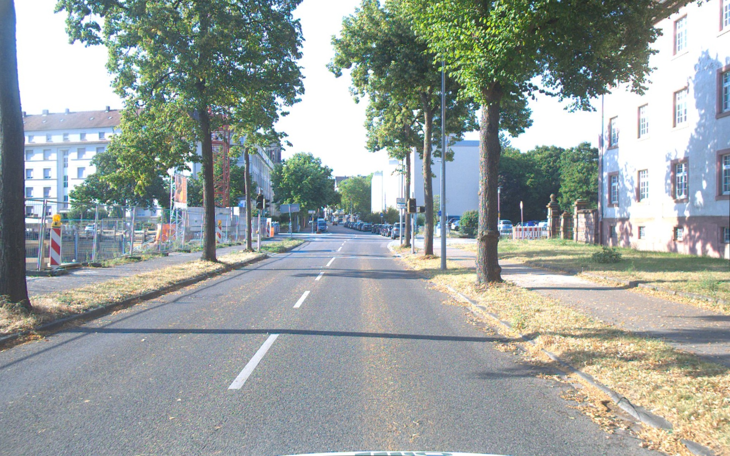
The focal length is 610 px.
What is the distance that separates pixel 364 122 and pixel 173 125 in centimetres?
1861

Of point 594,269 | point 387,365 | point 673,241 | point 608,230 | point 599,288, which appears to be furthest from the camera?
point 608,230

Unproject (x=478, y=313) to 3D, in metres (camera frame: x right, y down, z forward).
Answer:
(1.95, 1.55, 11.14)

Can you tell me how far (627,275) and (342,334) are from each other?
379 inches

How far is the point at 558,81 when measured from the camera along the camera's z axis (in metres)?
16.5

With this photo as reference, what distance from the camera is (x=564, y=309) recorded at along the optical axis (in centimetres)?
1068

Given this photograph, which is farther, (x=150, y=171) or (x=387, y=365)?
(x=150, y=171)

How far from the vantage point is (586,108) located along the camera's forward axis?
1669 centimetres

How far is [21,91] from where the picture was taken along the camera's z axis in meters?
9.25

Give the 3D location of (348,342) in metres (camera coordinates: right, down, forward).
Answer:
(-0.30, 1.50, 8.15)

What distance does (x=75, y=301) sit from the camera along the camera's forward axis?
11334mm

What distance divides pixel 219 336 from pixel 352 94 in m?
32.3

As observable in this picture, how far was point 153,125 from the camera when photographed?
22.8 meters

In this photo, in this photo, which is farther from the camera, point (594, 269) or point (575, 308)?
point (594, 269)

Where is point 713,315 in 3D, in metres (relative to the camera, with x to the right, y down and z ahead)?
(5.56, 1.41, 9.96)

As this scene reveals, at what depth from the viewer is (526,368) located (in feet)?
22.2

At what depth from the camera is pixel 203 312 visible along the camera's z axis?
11.1 m

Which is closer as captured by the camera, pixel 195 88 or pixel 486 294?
pixel 486 294

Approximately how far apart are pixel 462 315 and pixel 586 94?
31.0 ft

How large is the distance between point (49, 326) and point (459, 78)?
394 inches

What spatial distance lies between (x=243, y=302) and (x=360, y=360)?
5913 millimetres

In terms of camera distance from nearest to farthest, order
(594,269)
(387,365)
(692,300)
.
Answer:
(387,365) → (692,300) → (594,269)

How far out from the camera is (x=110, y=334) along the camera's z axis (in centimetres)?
896
